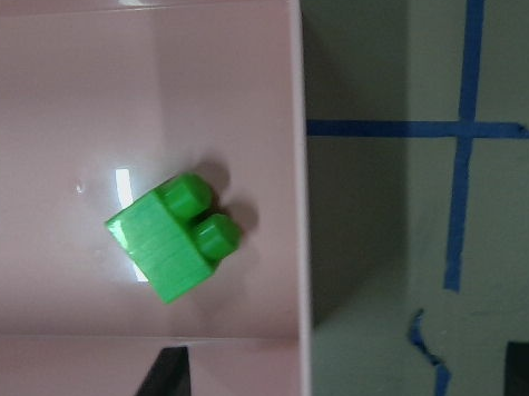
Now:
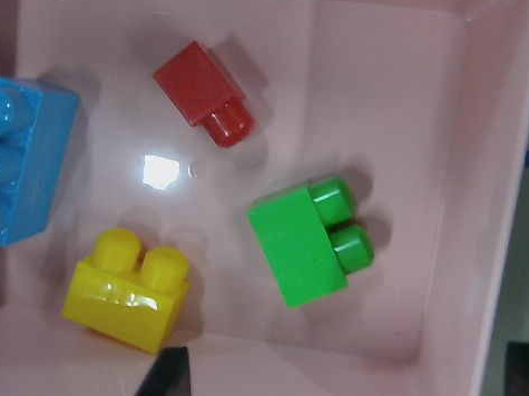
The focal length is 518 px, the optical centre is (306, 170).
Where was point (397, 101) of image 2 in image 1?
[245, 95]
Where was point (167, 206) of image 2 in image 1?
[59, 224]
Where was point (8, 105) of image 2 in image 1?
out of view
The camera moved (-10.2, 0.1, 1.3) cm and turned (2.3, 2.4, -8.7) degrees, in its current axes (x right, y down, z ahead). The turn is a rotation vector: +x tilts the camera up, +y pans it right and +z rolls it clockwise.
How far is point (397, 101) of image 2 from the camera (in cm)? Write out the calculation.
Match in image 1: (245, 95)
Lens distortion: small
Corrected for the turn = (245, 95) rotated by (-2.3, -2.4, 8.7) degrees = (234, 106)
Shift in x = 234 − 397 = -163 px
Pixels from centre = 234 − 306 = -72 px
Depth = (focal length × move right − pixels from centre × move ahead) ÷ shift = (518 × (-10.2) − (-72) × 1.3) ÷ (-163) = (-5283.6 − (-93.6)) ÷ (-163) = -5190 ÷ (-163) = 31.8 cm
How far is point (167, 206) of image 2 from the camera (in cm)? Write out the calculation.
Match in image 1: (59, 224)
Lens distortion: small
Corrected for the turn = (59, 224) rotated by (-2.3, -2.4, 8.7) degrees = (24, 206)
Shift in x = 24 − 167 = -143 px
Pixels from centre = 24 − 306 = -282 px
Depth = (focal length × move right − pixels from centre × move ahead) ÷ shift = (518 × (-10.2) − (-282) × 1.3) ÷ (-143) = (-5283.6 − (-366.6)) ÷ (-143) = -4917 ÷ (-143) = 34.4 cm
